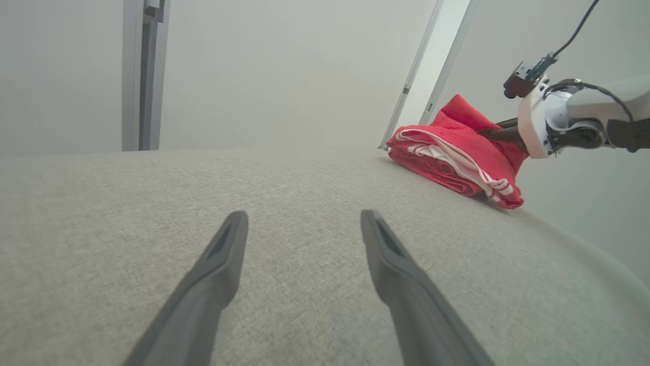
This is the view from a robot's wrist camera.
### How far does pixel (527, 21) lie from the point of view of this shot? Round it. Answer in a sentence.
The depth of pixel (527, 21) is 95 centimeters.

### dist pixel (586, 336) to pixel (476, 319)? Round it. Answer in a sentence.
The estimated distance from pixel (476, 319) to pixel (586, 336) is 8 centimeters.

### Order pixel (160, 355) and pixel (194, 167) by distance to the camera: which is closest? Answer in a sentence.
Of pixel (160, 355) and pixel (194, 167), the lower depth value goes to pixel (160, 355).

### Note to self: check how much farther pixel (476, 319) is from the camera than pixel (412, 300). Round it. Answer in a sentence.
Relative to pixel (412, 300), pixel (476, 319) is further back by 8 centimeters.

